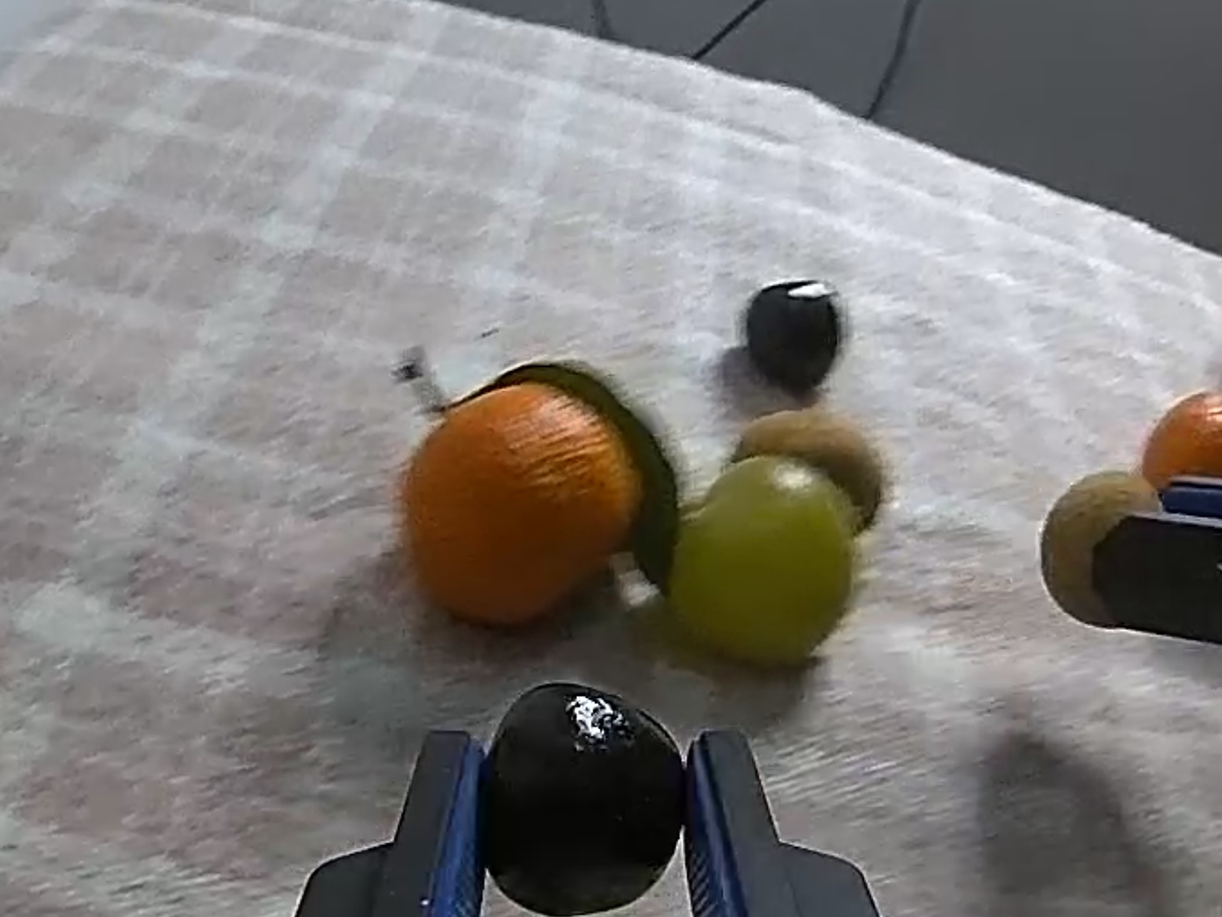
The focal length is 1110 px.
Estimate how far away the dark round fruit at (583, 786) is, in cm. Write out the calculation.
Real span ≈ 2.5 cm
Opposite edges: (583, 684), (583, 916)
Apparent span = 916 - 684 = 232 px
Distance from the camera = focal length * real span / apparent span = 1110 * 2.5 / 232 = 12.0 cm
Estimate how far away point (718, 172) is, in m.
0.317
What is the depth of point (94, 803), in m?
0.135
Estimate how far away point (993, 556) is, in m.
0.222
